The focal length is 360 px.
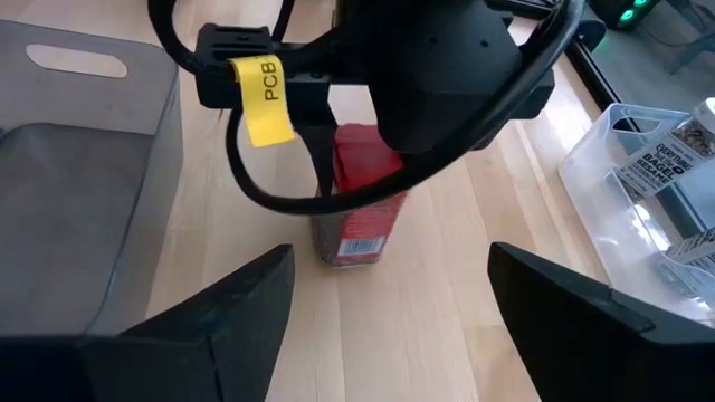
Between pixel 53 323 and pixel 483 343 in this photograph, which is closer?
pixel 53 323

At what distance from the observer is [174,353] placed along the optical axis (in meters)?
0.048

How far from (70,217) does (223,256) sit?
106 millimetres

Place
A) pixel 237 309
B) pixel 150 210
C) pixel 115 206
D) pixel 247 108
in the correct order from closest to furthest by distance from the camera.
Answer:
pixel 237 309 < pixel 247 108 < pixel 150 210 < pixel 115 206

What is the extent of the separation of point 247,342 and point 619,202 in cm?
37.1

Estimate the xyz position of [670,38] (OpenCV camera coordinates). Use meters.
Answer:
(2.365, -1.204, 2.709)

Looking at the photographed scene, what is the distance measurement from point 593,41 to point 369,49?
23.40 inches

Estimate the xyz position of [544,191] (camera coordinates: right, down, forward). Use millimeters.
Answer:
(197, -8, 379)

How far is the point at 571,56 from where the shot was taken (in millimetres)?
551

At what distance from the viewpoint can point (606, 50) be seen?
2.536 meters

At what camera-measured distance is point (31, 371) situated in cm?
3.5

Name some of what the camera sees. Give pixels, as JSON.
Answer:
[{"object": "clear tray", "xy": [642, 195]}, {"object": "red pack", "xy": [360, 180]}]

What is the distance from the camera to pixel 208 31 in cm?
16.8

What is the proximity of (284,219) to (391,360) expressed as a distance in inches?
5.13

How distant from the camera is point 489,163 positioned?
0.382 meters

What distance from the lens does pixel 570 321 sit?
0.073 metres

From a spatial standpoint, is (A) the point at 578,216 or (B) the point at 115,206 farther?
(A) the point at 578,216

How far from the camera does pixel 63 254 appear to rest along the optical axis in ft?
0.763
